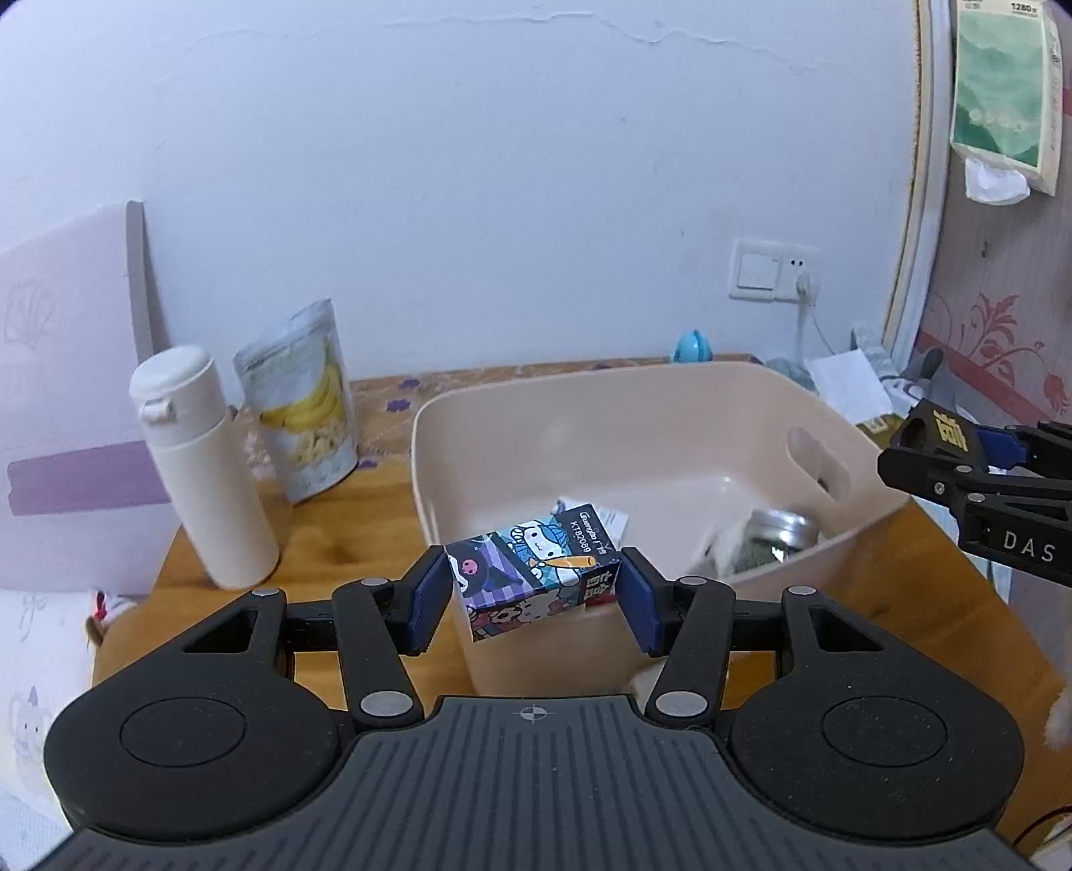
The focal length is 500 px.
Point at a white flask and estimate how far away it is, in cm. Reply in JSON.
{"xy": [191, 437], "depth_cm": 25.6}
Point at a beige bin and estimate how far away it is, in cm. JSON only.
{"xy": [694, 445], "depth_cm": 42.5}
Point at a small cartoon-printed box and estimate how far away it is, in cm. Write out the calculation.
Location: (515, 575)
Edge pixels: (460, 593), (613, 547)
Size in the image = sqrt((613 - 460)^2 + (593 - 547)^2) = 160 px
Real size: about 4.6 cm
Depth = focal length * real size / size in the image = 500 * 4.6 / 160 = 14.4 cm
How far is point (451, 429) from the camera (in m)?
0.348
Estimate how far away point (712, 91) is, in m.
0.504
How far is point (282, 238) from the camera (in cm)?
50.5
